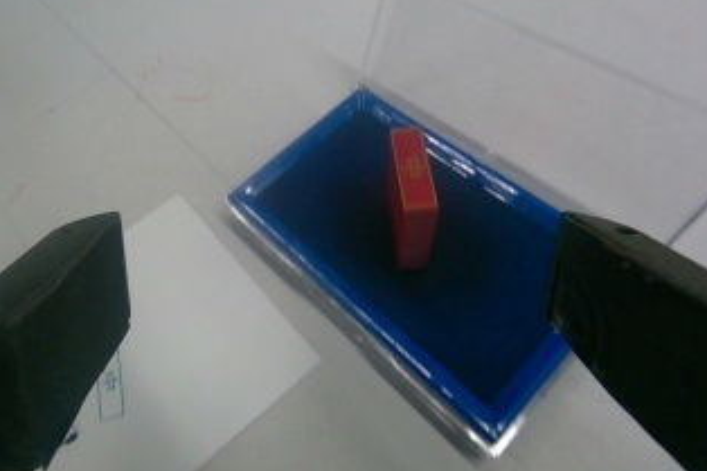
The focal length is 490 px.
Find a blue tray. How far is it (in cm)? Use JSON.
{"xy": [453, 316], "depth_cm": 16.8}
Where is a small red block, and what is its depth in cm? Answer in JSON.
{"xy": [413, 199], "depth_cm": 14.6}
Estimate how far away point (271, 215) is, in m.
0.20
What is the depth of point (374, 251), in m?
0.18
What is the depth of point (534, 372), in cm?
15.5
